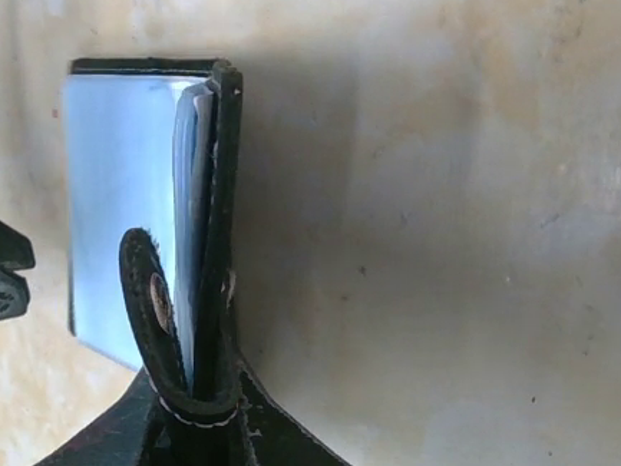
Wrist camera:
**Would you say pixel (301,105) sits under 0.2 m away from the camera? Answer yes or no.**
yes

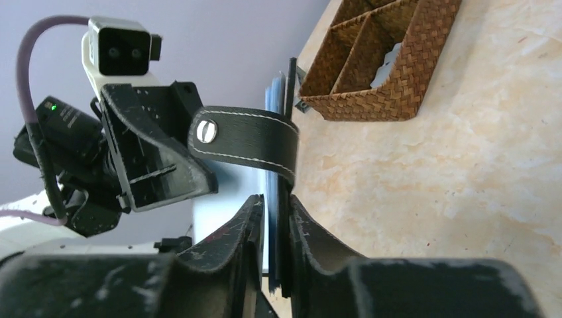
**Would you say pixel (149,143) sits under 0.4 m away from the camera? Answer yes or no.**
yes

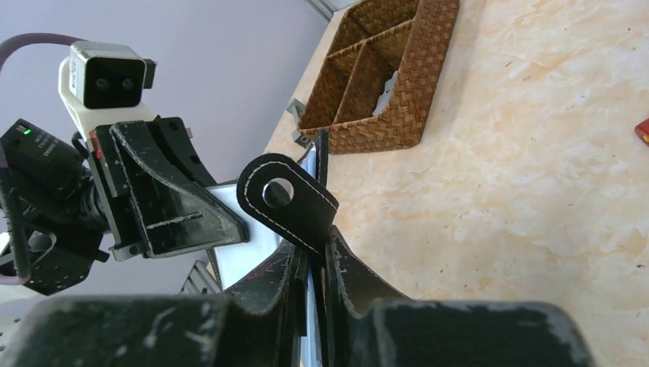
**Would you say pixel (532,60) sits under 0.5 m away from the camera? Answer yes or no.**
yes

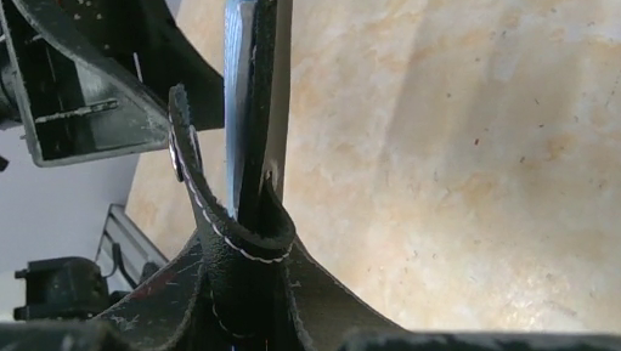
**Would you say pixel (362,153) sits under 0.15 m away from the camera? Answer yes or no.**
no

